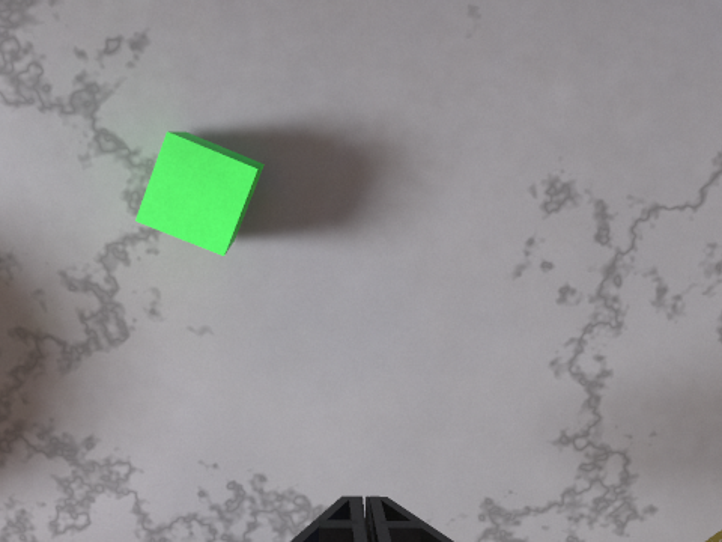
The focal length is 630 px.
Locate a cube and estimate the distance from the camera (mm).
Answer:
[199,191], 140 mm

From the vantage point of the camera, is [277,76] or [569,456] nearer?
[277,76]

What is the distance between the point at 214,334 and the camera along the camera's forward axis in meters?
0.169

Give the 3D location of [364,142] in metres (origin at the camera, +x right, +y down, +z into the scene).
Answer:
(0.001, -0.033, 0.162)

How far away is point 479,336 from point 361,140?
0.204 feet

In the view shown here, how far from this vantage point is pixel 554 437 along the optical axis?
0.604 ft

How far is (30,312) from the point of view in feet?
0.538

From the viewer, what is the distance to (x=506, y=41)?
15.9 centimetres

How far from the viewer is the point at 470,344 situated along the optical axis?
0.176 m

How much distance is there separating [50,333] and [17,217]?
3.2 centimetres

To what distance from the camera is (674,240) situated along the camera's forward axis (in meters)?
0.174

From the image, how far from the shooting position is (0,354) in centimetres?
16.6

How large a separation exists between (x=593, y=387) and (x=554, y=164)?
0.064m

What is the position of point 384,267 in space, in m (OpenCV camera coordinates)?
(0.006, -0.001, 0.169)

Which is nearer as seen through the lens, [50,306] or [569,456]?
[50,306]

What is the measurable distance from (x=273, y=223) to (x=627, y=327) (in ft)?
0.334

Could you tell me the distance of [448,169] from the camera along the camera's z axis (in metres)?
0.165
